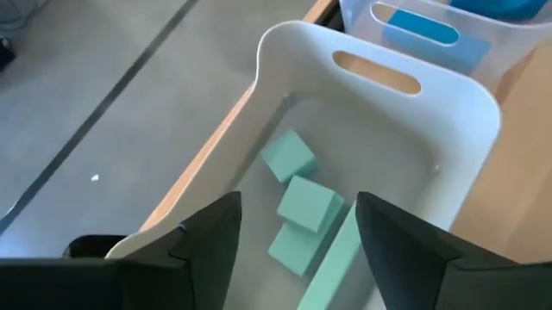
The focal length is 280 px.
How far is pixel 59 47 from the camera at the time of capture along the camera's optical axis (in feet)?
5.765

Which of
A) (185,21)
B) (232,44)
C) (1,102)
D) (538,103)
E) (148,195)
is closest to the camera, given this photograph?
(538,103)

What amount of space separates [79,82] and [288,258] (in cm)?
190.6

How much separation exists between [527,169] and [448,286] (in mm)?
172

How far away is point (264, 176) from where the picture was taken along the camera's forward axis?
0.222 metres

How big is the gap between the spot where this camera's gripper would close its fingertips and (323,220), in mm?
74

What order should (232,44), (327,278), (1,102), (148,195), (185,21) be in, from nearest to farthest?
1. (327,278)
2. (148,195)
3. (232,44)
4. (185,21)
5. (1,102)

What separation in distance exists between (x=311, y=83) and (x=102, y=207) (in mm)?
1398

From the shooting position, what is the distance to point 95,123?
57.68 inches

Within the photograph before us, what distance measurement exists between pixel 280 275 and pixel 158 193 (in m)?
1.174

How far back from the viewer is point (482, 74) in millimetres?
194

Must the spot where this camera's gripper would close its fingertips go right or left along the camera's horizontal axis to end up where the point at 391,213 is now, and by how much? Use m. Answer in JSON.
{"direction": "right", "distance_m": 0.024}

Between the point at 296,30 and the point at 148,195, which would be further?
the point at 148,195

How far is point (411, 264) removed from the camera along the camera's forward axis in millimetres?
73

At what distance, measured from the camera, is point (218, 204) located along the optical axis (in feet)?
0.299

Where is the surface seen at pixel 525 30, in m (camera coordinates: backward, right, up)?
(-0.142, 0.127, 0.065)

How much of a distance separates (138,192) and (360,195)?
1.344m

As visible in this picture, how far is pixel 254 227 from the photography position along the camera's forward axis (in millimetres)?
210

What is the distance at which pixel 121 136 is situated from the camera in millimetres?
1391

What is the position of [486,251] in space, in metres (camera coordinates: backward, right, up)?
(-0.065, 0.049, -0.022)

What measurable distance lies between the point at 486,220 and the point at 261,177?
0.155 metres

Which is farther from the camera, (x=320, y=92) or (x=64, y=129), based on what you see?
(x=64, y=129)

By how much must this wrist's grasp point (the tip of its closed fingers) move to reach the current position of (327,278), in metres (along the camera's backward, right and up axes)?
(-0.054, 0.019, -0.052)

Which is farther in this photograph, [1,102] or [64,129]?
[1,102]

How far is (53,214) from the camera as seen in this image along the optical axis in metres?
1.353

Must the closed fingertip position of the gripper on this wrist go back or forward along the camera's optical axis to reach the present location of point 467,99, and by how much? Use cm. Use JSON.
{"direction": "forward", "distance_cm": 2.8}

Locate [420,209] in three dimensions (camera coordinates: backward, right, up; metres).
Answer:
(-0.187, 0.096, -0.035)
